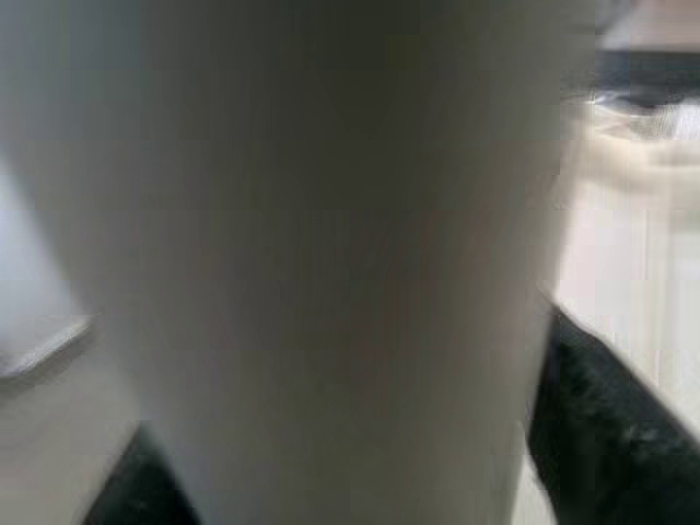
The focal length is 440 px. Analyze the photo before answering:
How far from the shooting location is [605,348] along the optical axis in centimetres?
6.8

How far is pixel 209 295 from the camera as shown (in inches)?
2.60

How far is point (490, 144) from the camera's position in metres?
0.06

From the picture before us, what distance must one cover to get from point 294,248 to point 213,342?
0.02m

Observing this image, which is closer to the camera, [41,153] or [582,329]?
[582,329]

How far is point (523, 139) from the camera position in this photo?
0.198 feet

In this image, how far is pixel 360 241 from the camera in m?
0.06

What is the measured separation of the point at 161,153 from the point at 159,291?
0.03 metres

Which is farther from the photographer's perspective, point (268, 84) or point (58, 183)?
point (58, 183)

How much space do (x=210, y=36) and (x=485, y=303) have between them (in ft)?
0.16

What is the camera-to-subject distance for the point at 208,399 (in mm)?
68

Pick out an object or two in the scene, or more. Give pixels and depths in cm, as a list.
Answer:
- leg (328, 240): 5.5 cm

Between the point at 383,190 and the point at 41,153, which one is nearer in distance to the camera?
the point at 383,190

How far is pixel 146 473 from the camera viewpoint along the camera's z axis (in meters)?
0.06

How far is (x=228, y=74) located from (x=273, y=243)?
0.02 m

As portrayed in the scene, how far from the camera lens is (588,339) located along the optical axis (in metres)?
0.07

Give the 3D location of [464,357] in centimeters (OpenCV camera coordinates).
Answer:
(1.5, 1.3, 6.1)

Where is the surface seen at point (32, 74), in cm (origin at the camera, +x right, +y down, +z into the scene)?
(-5.5, -3.2, 7.9)
